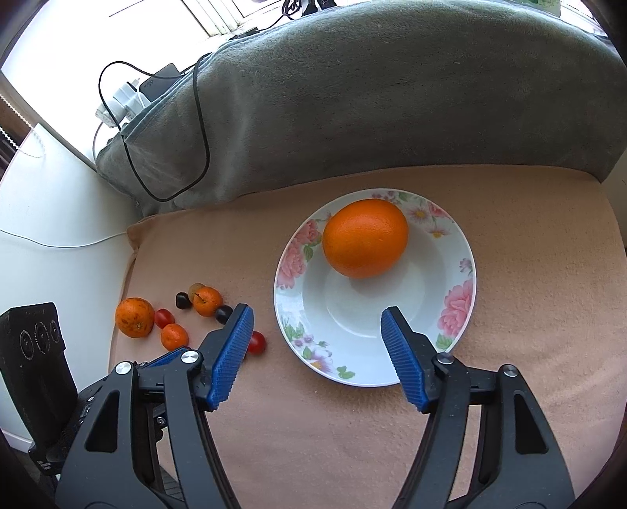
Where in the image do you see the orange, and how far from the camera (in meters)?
(365, 237), 0.182 meters

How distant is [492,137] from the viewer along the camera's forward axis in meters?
0.168

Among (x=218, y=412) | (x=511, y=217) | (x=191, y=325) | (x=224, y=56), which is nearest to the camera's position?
(x=224, y=56)

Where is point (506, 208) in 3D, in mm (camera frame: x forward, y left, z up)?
(188, -199, 46)

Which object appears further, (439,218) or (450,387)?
(439,218)

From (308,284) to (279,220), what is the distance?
0.340 ft

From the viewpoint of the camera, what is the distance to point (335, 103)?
6.80 inches

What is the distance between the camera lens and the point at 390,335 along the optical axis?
4.00 inches

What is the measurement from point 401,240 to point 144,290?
44.4 cm

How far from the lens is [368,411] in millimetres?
175

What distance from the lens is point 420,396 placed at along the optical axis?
63mm

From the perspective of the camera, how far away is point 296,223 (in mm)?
288

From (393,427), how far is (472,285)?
13.5 cm

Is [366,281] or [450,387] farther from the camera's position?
[366,281]

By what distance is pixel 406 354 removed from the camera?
81mm

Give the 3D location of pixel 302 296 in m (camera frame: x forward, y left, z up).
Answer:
(0.231, 0.011, -0.040)

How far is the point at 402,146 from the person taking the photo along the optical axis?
212 mm

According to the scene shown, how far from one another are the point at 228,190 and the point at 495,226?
0.325 m
